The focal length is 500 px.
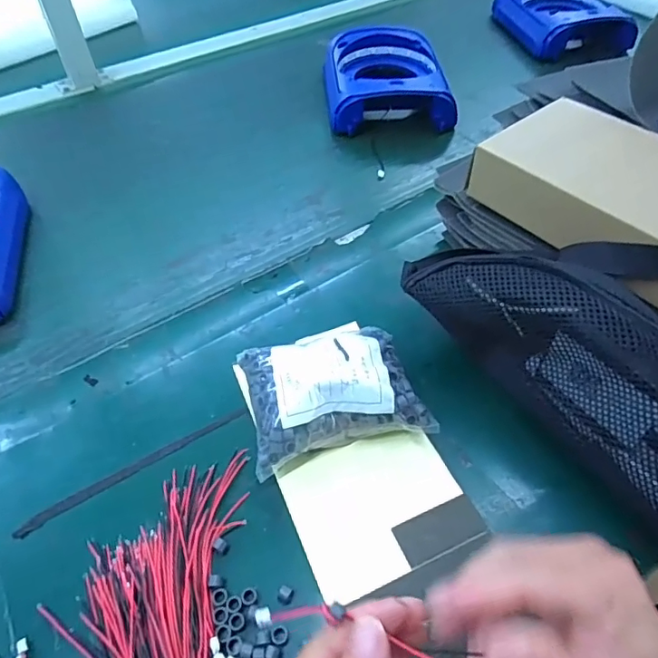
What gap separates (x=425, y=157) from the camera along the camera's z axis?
2.146ft

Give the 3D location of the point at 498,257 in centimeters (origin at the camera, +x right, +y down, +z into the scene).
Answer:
(12.4, -5.2, 37.1)

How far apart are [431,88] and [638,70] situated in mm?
255

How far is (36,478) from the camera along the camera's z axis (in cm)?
38.6

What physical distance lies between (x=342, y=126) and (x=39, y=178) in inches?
16.47

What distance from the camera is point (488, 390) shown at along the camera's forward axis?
0.410 metres

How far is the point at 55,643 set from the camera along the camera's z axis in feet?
1.031

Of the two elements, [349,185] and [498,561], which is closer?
[498,561]

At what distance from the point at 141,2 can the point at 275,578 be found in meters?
1.307

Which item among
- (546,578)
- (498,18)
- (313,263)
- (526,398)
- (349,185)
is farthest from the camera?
(498,18)

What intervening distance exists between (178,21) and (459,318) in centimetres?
120.6

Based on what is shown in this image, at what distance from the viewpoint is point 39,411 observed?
421 mm

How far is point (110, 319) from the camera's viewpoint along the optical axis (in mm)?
494

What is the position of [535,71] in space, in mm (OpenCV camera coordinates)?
(324, -405, 793)

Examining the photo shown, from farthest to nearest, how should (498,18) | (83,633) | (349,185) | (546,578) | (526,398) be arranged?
(498,18), (349,185), (526,398), (83,633), (546,578)

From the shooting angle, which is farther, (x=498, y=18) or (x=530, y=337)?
(x=498, y=18)

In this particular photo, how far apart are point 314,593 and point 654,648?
0.628 feet

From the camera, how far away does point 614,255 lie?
0.385m

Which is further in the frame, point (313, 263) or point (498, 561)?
point (313, 263)

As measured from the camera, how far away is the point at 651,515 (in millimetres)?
335

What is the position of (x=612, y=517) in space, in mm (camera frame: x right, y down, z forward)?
(198, 132, 353)

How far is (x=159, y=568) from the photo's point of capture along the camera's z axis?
1.093ft

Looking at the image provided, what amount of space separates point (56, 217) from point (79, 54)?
271 millimetres
